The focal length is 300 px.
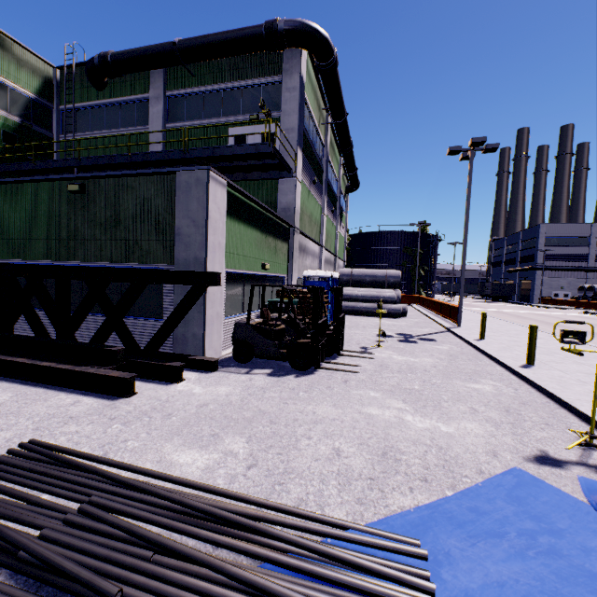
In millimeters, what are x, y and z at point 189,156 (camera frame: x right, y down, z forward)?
(-4798, -6281, 13180)

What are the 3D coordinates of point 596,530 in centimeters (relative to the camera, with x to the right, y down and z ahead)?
(289, 224, 289)

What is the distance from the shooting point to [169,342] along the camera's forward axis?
8336 mm

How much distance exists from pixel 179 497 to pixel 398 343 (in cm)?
1049

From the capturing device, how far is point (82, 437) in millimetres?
4242

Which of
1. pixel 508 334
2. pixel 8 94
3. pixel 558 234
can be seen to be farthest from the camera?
pixel 558 234

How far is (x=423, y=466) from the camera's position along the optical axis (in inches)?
153

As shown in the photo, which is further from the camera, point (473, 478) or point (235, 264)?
point (235, 264)

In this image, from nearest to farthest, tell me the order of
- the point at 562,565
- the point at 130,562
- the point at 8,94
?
the point at 130,562, the point at 562,565, the point at 8,94

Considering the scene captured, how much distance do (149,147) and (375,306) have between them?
1747cm

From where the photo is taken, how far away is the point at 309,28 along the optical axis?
1360 centimetres

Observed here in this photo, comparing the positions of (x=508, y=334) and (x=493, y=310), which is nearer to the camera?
(x=508, y=334)

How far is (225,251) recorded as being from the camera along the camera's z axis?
9.05 m

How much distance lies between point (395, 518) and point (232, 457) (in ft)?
6.75

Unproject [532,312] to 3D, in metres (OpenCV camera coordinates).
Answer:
(26.54, 1.64, 33.91)

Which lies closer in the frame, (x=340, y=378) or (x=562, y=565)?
(x=562, y=565)

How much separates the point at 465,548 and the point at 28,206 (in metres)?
13.2

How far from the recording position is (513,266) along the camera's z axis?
6669 centimetres

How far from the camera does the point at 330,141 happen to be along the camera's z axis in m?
25.0

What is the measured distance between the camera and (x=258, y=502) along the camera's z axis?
306 centimetres

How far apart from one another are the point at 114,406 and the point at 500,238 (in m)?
88.9

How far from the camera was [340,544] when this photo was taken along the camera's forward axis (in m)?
2.63

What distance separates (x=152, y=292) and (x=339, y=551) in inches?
314
